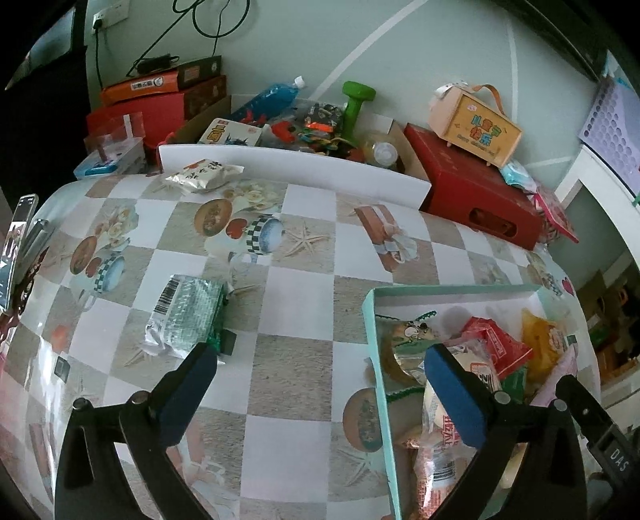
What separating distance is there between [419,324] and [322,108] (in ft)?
1.562

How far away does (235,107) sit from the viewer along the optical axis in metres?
0.481

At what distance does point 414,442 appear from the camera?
0.432 feet

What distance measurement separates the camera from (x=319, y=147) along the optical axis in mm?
419

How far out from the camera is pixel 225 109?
0.458 meters

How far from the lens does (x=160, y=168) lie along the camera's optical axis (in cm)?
30.6

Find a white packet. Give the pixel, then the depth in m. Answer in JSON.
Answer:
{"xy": [204, 174], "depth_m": 0.247}

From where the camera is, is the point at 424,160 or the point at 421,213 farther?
the point at 424,160

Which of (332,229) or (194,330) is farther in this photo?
(332,229)

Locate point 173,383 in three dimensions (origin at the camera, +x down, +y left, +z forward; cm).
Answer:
(3.9, 5.2, 7.0)

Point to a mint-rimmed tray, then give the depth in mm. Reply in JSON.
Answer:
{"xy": [370, 320], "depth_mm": 189}

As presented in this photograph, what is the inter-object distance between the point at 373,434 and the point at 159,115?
0.571m

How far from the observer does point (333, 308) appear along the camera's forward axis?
216 millimetres

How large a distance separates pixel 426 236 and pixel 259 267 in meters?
0.204

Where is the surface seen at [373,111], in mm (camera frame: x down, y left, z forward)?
(-392, -129, 484)

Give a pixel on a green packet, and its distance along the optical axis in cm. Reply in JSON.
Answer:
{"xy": [186, 316], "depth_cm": 15.9}

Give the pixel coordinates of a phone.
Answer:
[18,240]

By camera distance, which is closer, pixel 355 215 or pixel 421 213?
pixel 355 215

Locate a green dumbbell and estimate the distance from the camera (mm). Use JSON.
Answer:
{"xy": [356, 100], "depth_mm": 429}

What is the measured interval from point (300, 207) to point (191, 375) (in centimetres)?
22.6

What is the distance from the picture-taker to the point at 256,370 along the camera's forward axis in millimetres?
172

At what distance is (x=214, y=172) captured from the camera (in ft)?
0.829

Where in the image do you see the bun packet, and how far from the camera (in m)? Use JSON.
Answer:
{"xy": [486, 374], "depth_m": 0.121}
